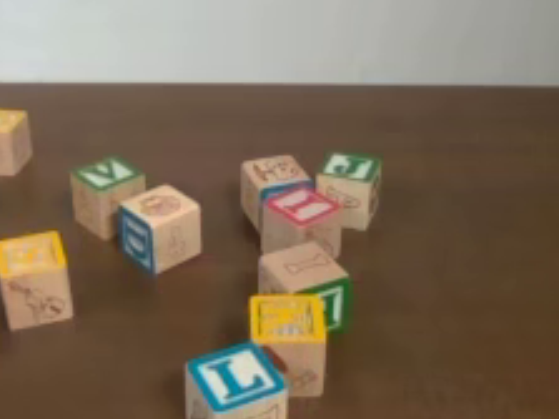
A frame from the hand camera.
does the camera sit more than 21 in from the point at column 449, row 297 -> No
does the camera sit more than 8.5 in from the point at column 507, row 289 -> Yes
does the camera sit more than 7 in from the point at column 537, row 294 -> Yes
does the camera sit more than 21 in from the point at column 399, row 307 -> No
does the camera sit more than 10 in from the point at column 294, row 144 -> Yes
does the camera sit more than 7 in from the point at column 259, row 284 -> Yes
